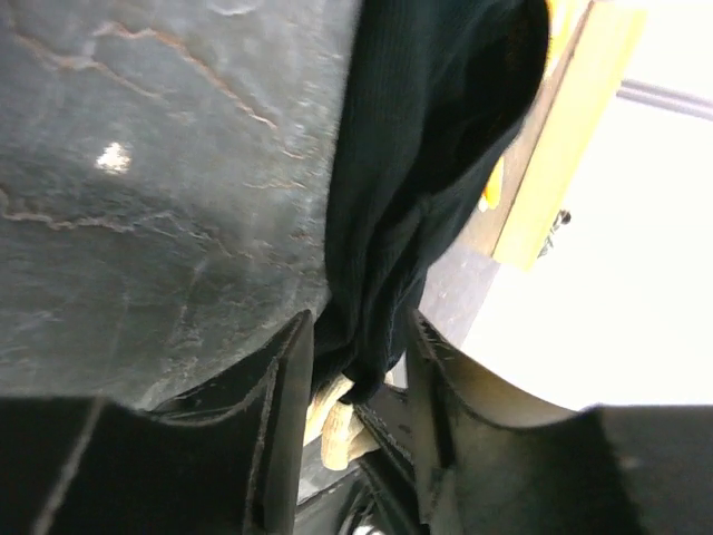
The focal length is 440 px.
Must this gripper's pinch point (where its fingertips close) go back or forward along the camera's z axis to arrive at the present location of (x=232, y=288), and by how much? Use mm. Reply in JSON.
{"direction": "back", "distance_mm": 24}

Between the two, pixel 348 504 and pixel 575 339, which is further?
pixel 575 339

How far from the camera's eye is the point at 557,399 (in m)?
0.727

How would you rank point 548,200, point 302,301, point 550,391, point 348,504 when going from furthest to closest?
point 550,391, point 548,200, point 348,504, point 302,301

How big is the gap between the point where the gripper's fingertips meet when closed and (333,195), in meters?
0.044

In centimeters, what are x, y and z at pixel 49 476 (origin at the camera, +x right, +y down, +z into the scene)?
(-2.2, 1.5, 3.1)

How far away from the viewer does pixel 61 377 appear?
88mm

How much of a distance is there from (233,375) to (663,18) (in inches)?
33.18

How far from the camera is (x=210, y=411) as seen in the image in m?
0.071

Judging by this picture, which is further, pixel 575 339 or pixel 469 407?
pixel 575 339

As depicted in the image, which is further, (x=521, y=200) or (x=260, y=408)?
(x=521, y=200)

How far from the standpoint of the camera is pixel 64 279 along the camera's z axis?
80 millimetres

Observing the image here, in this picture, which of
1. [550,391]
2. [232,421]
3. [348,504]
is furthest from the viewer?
[550,391]

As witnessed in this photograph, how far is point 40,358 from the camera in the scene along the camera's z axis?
0.082 metres

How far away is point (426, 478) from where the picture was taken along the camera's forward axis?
10.1 cm

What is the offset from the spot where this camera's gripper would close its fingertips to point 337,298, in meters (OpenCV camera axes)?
(-0.009, -0.007, 0.030)

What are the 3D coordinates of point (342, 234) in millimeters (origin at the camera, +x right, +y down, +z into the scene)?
(-7, -12, 158)

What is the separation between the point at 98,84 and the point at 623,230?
84.6 centimetres

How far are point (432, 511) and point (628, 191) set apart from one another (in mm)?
835

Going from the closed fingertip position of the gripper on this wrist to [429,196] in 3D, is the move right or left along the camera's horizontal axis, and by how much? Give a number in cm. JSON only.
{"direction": "right", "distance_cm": 2.7}

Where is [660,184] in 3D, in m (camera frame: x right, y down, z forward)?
(0.519, -0.148, 0.755)

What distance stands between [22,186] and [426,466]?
0.095 meters

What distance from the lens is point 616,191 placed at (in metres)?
0.772

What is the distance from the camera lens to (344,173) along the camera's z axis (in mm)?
145

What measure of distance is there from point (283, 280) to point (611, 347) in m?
0.733

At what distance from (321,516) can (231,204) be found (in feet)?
1.045

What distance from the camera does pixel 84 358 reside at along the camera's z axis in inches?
3.56
